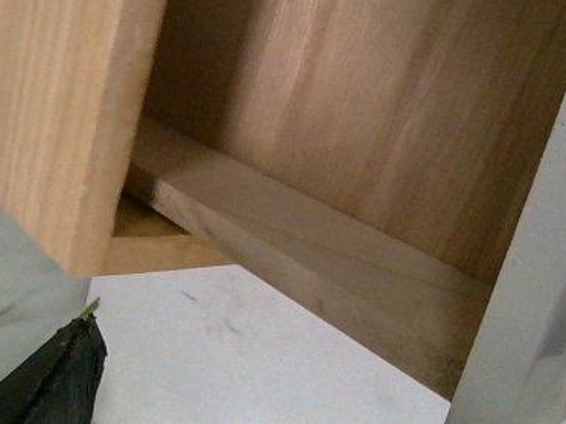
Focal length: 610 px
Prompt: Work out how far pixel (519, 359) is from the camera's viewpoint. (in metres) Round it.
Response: approximately 0.09 m

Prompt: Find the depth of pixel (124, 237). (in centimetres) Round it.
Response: approximately 15 cm

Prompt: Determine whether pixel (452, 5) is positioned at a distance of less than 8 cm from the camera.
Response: no

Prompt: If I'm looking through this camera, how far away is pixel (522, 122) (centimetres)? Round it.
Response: approximately 14 cm

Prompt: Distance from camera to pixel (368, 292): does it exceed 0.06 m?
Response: yes

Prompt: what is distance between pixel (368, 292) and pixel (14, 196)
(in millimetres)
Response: approximately 105 mm

